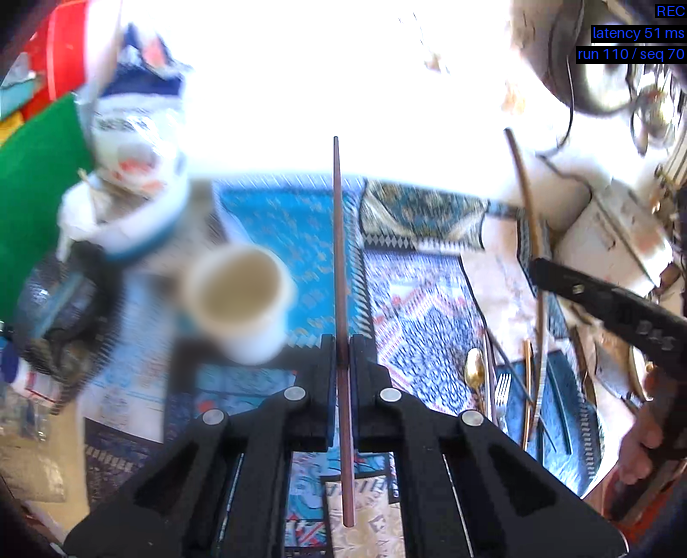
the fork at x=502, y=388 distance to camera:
0.282 m
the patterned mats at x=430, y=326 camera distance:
0.322 m
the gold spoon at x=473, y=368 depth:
0.280 m
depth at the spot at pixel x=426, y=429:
0.061 m
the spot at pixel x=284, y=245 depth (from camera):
0.355 m
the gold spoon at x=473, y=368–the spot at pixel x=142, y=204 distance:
0.456 m
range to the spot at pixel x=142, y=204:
0.248 m
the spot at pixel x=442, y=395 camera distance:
0.268 m
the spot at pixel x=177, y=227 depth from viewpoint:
0.325 m
